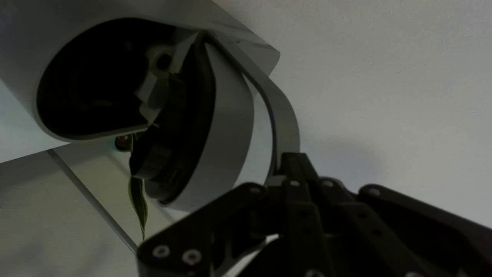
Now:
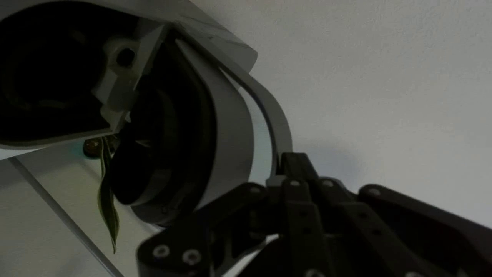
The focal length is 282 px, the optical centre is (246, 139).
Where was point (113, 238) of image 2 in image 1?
[143, 225]
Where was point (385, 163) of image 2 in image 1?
[405, 161]
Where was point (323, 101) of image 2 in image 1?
[343, 99]
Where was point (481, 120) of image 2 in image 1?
out of view
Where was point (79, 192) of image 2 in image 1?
[108, 182]
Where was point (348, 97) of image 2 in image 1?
[368, 95]
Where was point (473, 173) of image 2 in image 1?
out of view
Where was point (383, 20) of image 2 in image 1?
[405, 18]
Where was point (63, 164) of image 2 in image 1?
[93, 156]
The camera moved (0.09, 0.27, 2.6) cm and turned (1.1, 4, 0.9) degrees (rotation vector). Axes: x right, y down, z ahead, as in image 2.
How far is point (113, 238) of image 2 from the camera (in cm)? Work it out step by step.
Same point in image 1: (143, 225)
Lens distortion: small
With the camera's turn undone = (143, 225) rotated by (-1.1, -4, -0.9) degrees = (121, 235)
Disparity in x = 121 - 113 = 8 px, too small to triangulate
Estimated depth ≈ 53.4 cm
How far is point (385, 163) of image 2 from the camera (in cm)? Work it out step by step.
Same point in image 1: (405, 161)
Lens distortion: small
With the camera's turn undone = (405, 161) rotated by (-1.1, -4, -0.9) degrees = (381, 163)
Disparity in x = 381 - 385 = -4 px, too small to triangulate
Estimated depth ≈ 64.8 cm
